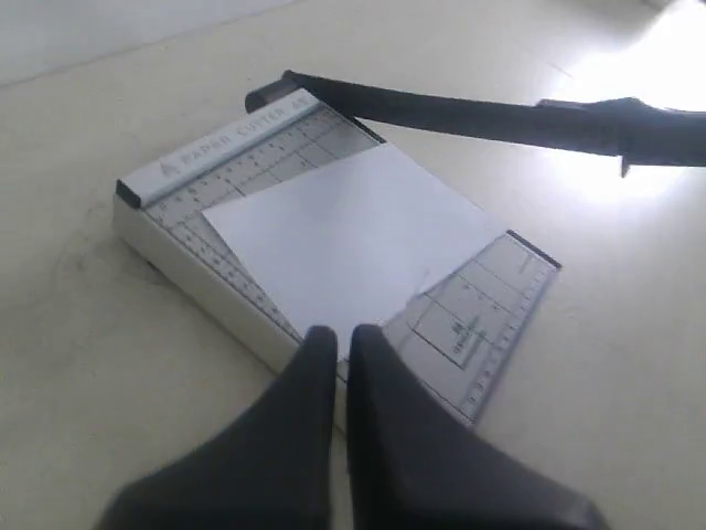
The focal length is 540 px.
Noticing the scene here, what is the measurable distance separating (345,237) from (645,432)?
21.8cm

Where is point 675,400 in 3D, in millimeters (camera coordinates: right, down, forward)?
(212, 104, 359)

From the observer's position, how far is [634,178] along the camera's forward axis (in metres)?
0.54

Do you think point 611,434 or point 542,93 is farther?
point 542,93

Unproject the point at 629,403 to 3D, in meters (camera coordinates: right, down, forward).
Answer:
(0.176, 0.103, 0.347)

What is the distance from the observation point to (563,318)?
0.38 m

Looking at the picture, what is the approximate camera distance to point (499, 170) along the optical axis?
0.49m

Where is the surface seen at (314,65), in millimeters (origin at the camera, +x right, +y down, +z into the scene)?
(-34, -165, 513)

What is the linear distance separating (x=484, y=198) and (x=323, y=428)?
398 millimetres

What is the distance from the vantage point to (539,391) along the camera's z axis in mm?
334

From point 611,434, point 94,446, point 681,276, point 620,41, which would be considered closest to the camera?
point 94,446

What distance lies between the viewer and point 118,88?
40.8 cm

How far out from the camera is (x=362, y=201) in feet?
1.15

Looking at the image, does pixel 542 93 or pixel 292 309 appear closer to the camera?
pixel 292 309

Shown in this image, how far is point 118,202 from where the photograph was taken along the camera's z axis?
0.29 m

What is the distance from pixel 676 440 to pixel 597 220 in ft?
0.65

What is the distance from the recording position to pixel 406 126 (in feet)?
1.27

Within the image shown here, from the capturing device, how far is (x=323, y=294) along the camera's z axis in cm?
29.0

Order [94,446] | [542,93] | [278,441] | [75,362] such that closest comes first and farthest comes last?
[278,441] < [94,446] < [75,362] < [542,93]

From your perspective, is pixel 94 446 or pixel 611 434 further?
pixel 611 434

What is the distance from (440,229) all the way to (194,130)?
0.20 meters

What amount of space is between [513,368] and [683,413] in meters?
0.12

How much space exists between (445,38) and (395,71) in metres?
0.13
